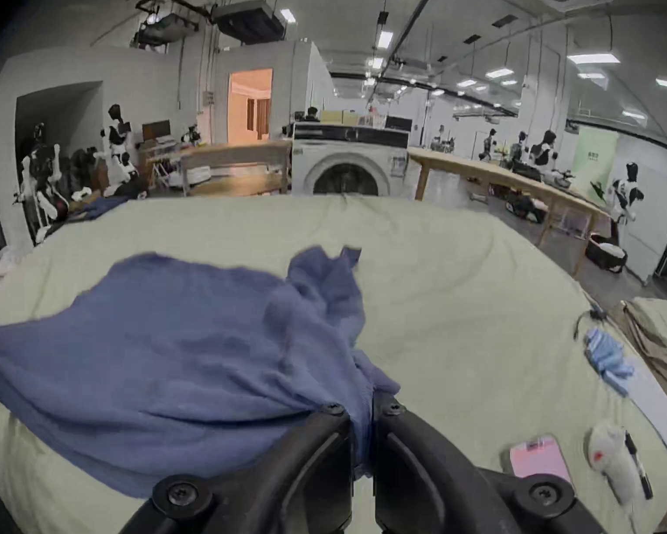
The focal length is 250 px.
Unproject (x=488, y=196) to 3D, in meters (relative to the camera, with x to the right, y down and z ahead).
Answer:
(2.908, -1.415, 4.037)

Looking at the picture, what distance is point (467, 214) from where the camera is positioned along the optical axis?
83.7cm

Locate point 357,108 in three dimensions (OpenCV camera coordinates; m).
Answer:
(0.602, -4.774, 6.538)

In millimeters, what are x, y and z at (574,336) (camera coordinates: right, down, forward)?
(442, 121, 296)

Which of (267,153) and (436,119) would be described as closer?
(267,153)

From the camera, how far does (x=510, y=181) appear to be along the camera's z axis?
3.687 ft

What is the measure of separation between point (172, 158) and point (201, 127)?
193.70 inches

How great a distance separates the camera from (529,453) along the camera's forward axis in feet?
0.49

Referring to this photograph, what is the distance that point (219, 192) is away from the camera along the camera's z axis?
151.2 centimetres

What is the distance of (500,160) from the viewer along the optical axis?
200.98 inches

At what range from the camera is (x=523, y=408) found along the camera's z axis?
0.20 metres

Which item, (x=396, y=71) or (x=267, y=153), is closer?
(x=267, y=153)

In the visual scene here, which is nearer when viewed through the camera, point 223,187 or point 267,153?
point 267,153

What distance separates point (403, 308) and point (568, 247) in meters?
3.83

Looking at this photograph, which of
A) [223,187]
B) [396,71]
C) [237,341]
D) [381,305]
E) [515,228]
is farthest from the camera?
[396,71]

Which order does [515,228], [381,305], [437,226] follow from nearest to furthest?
[381,305]
[437,226]
[515,228]

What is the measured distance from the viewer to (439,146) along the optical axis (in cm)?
659.5

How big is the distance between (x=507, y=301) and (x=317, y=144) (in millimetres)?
1120

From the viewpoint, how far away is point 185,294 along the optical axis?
0.981ft

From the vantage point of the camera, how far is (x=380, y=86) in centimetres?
610.3

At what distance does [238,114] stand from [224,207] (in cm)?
671.2

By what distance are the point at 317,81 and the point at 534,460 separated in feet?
25.00

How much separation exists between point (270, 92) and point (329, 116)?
1.95 meters
